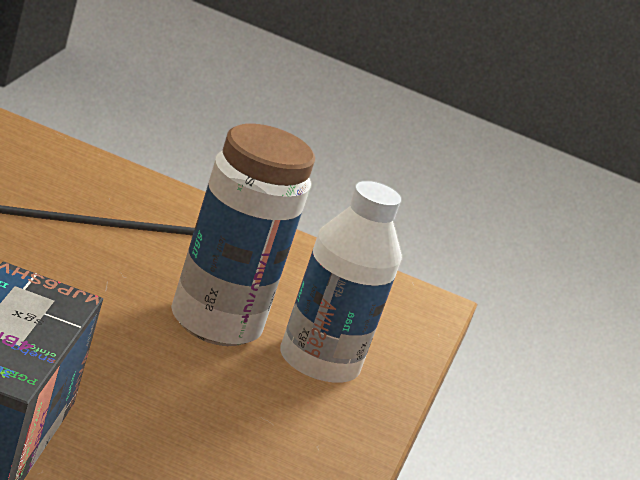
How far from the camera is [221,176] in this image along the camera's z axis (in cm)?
104.5

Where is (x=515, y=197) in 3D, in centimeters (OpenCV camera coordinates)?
(37.0, -8.0, 317.6)

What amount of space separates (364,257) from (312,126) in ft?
7.035

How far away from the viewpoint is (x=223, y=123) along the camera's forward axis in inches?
121.00

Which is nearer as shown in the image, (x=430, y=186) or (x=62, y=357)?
(x=62, y=357)

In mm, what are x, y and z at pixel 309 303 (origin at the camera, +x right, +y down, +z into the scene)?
(-7, 41, 1077)

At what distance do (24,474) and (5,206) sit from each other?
0.986ft

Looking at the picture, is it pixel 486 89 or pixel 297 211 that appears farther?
pixel 486 89

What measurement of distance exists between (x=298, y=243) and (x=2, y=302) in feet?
1.231

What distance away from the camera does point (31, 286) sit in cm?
93.8

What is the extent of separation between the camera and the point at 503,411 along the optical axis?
2.459 m

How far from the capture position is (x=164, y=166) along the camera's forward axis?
2.842 metres

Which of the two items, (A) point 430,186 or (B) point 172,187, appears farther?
(A) point 430,186

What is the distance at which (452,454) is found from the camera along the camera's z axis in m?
2.315

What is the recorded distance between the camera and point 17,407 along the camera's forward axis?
84.2 cm

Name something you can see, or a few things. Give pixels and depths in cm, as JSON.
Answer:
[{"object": "bottle", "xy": [345, 287], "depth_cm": 106.1}]

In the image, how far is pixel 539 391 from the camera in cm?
254.4

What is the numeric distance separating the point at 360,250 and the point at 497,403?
1.459 metres
